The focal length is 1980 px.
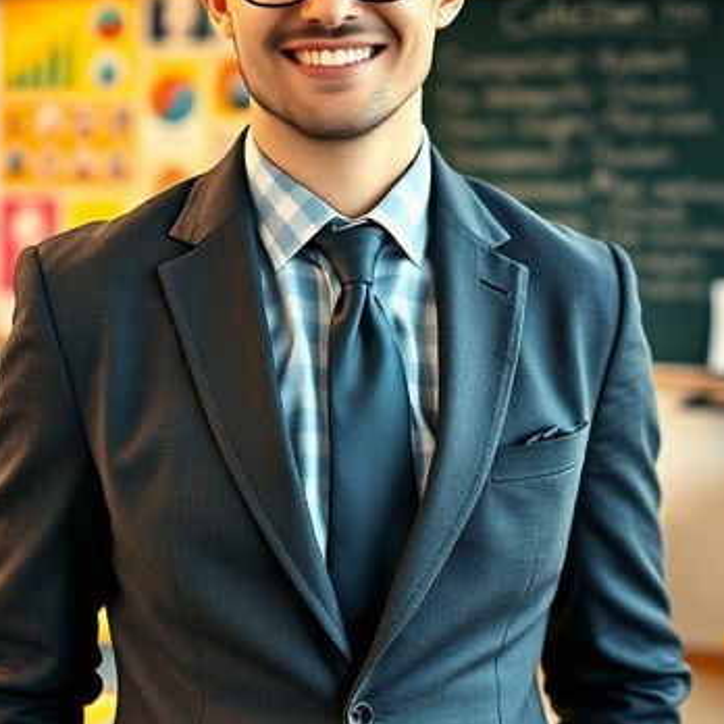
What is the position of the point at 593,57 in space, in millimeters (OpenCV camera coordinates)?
(780, -1024, 6624)

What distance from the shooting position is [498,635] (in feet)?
5.45

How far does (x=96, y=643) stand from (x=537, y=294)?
1.64 feet

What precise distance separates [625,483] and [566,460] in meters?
0.11

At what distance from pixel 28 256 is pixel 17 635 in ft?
1.06

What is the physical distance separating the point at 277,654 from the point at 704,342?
5.13 m

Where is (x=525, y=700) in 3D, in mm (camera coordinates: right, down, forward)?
(140, 289, 1716)

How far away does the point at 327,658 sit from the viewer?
5.20 ft

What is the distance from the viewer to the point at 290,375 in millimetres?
1660

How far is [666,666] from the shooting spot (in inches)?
71.8

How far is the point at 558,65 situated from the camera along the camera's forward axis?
667 cm

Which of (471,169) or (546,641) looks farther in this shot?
(471,169)

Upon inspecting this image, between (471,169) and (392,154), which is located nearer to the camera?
(392,154)

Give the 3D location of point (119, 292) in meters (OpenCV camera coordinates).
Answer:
(-0.21, -0.06, 1.67)

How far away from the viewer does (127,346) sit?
1.66m

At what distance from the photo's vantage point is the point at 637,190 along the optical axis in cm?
663

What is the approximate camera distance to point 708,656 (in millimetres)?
6610

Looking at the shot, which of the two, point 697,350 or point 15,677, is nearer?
point 15,677

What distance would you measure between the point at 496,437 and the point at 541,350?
0.40 ft

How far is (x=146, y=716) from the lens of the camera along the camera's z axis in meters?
1.66

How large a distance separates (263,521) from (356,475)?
10 centimetres
